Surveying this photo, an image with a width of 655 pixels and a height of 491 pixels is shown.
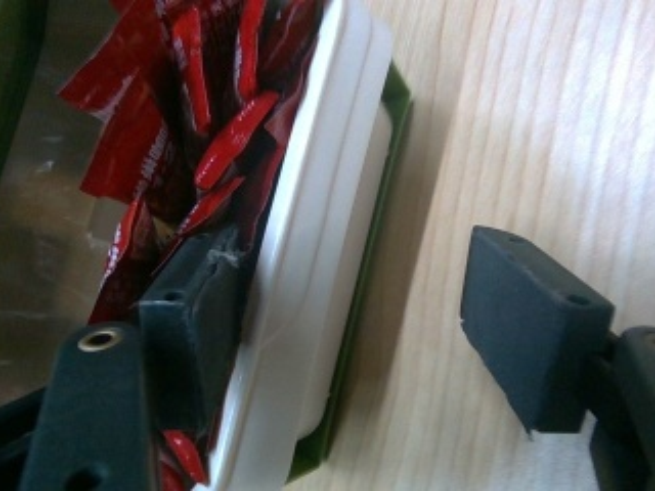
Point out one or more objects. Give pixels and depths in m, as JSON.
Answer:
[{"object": "red packets", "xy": [187, 101], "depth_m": 0.090}, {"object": "white tray wall", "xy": [320, 236], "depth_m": 0.105}]

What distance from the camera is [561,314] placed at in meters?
0.07

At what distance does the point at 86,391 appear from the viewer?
0.06 metres

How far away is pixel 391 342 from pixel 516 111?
0.08 m

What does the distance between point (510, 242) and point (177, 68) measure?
0.08 metres

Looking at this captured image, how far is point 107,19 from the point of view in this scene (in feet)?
0.39

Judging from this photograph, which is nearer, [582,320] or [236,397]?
[582,320]

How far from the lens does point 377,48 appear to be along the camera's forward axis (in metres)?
0.11

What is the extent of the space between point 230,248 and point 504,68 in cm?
10.7

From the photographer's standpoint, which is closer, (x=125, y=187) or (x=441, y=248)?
(x=125, y=187)

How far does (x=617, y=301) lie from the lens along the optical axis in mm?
100

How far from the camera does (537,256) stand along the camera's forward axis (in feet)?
0.28

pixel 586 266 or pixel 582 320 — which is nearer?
pixel 582 320

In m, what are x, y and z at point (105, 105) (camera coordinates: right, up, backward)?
(-0.041, 0.026, -0.081)

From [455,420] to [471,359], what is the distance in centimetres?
1.8

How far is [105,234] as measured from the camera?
0.12m

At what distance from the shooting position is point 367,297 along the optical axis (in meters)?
0.16

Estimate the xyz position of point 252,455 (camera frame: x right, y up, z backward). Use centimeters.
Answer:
(-1.7, -4.7, -9.9)
